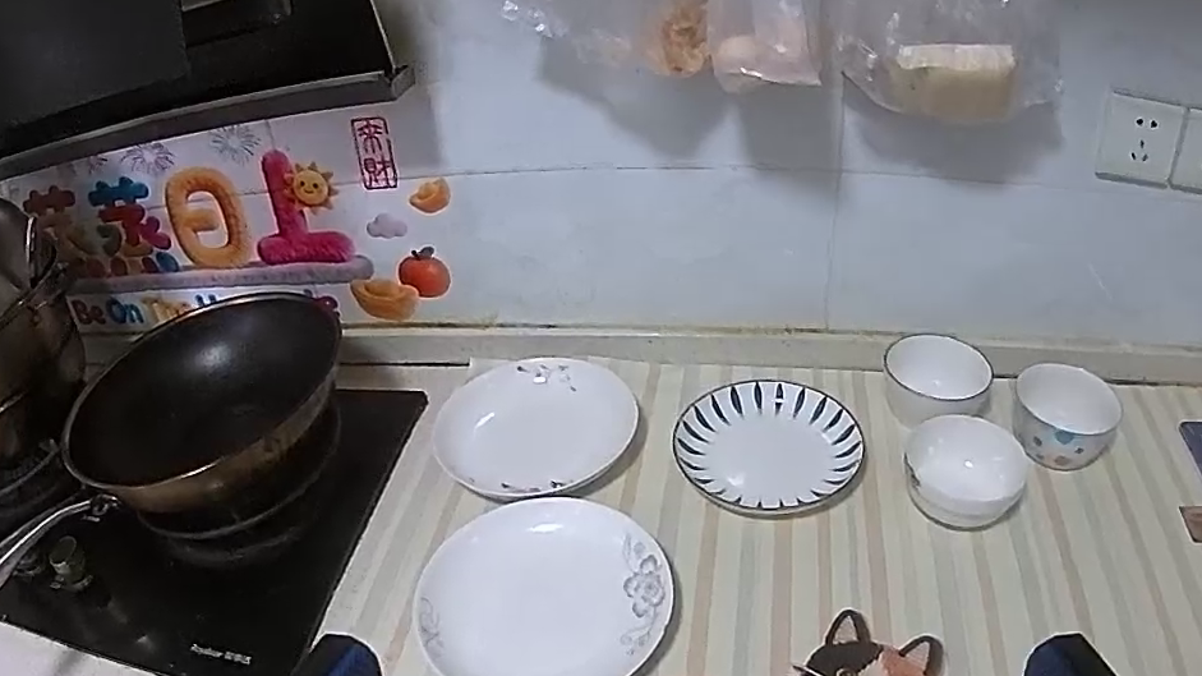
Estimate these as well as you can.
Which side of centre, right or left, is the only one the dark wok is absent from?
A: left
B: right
B
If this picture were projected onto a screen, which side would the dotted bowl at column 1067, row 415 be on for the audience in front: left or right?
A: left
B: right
B
